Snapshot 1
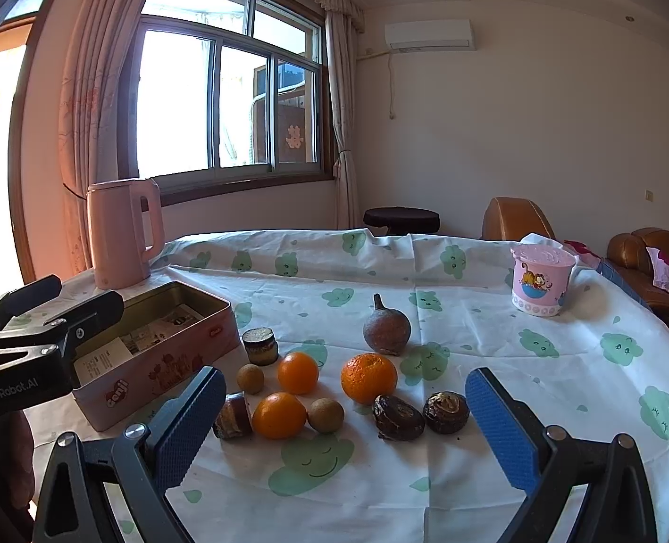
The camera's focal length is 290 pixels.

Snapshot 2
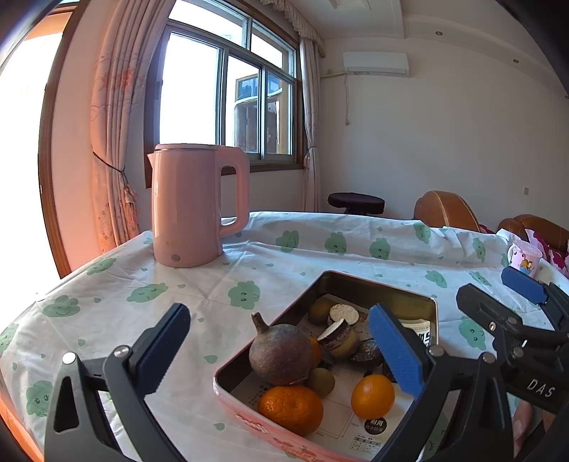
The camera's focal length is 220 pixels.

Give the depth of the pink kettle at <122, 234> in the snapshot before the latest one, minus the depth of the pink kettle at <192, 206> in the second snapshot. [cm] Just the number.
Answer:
11.8
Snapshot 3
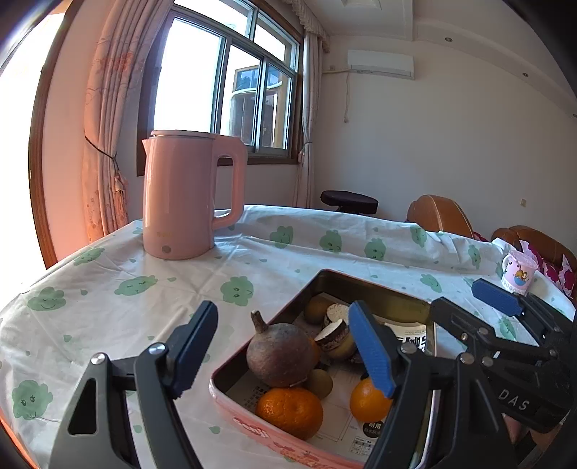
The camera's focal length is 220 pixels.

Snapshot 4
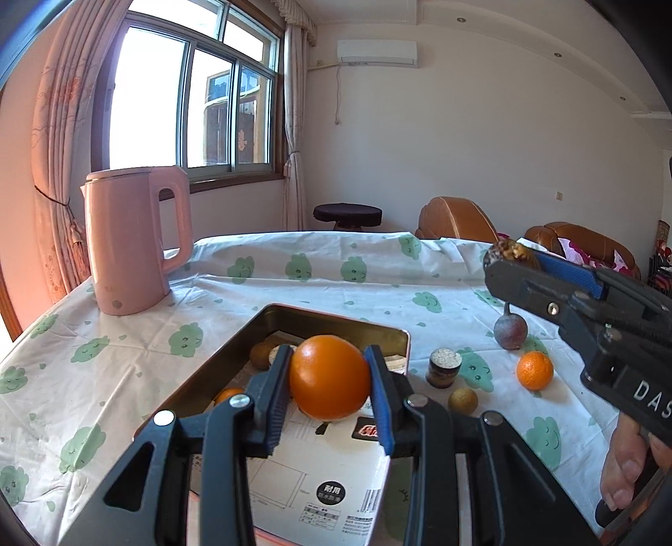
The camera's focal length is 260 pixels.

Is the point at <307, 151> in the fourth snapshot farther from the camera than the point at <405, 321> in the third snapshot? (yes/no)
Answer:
Yes
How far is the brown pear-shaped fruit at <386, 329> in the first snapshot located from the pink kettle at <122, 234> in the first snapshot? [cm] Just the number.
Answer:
52.6
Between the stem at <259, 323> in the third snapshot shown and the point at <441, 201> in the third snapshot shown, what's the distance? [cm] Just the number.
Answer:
164.9
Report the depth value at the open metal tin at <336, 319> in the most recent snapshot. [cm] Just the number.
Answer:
25.0
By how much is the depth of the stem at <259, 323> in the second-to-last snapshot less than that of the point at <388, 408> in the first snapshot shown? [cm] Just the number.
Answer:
3.7
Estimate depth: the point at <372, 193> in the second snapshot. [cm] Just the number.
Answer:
233.2
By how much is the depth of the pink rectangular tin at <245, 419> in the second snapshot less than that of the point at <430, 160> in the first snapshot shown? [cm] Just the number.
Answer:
219.4
